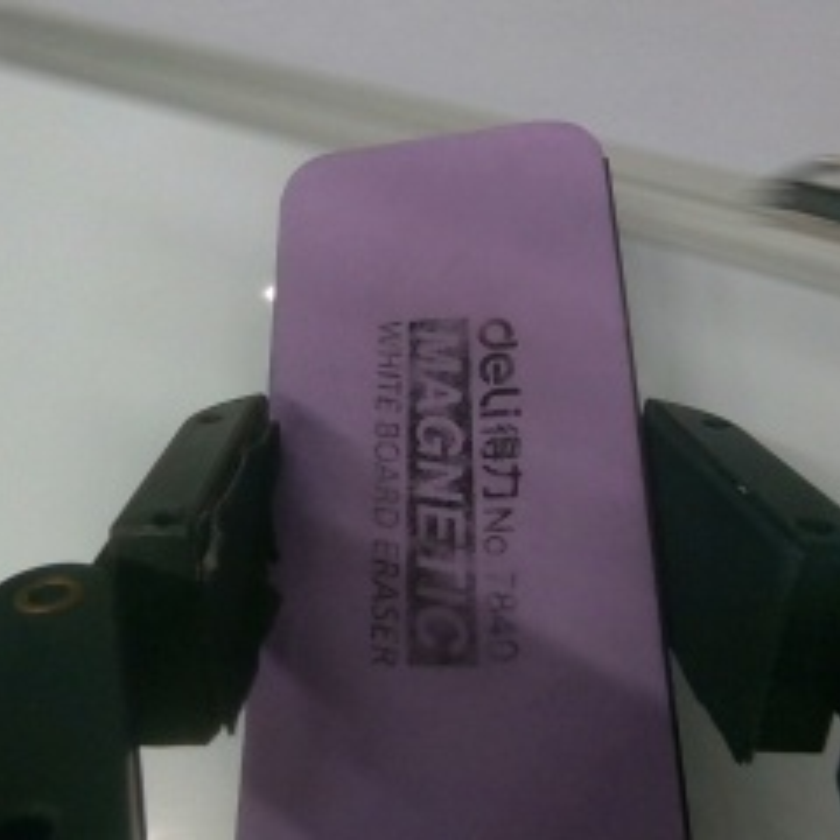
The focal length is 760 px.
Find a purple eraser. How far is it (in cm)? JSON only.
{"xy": [456, 715], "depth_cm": 7.7}
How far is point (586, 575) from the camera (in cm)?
7.9
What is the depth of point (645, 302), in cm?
13.1
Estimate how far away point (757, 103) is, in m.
0.152
